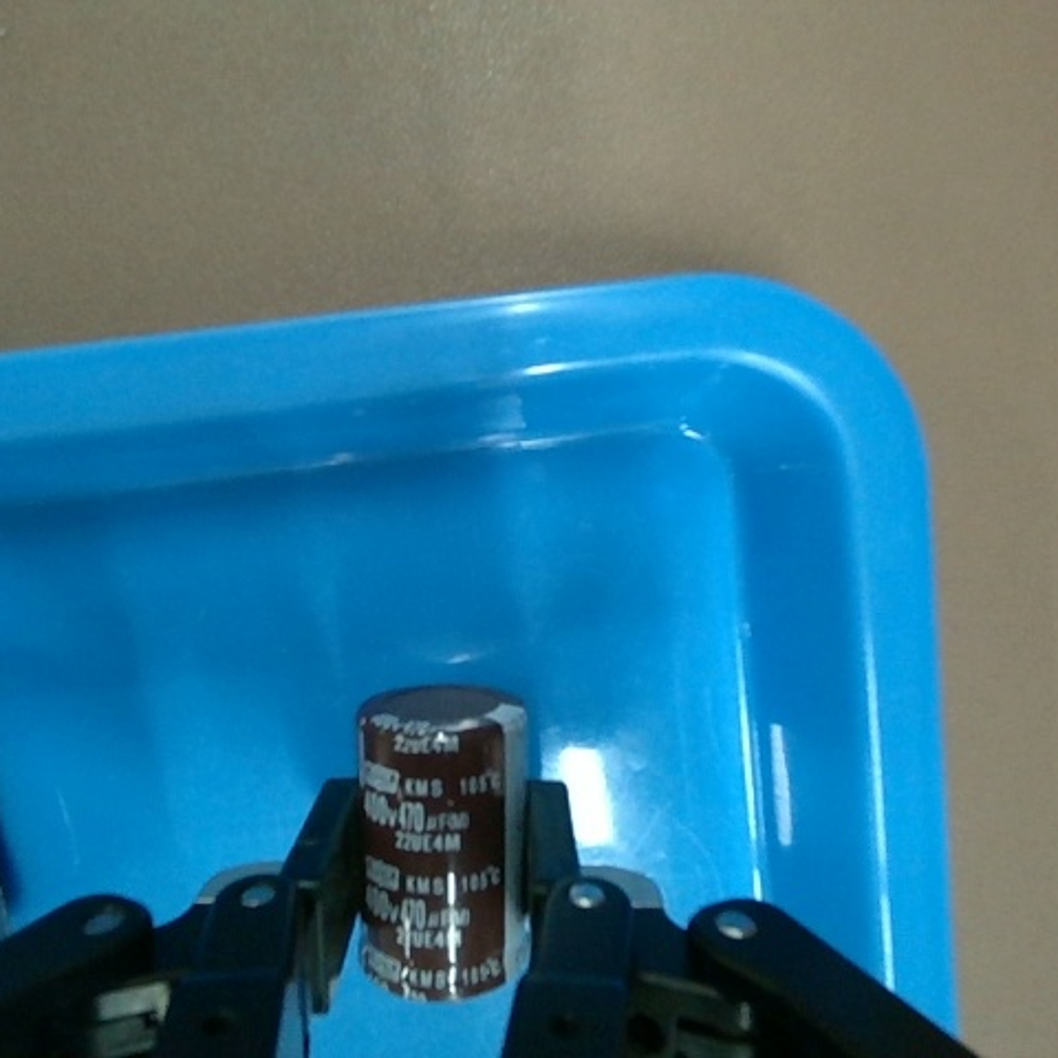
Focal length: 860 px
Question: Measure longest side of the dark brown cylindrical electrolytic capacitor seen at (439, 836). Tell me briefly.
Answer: Estimated 2.0 inches.

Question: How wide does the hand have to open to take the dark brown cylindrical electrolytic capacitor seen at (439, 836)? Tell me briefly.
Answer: Roughly 1.1 inches.

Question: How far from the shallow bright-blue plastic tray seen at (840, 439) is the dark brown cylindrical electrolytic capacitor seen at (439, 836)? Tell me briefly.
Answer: About 3.6 inches.

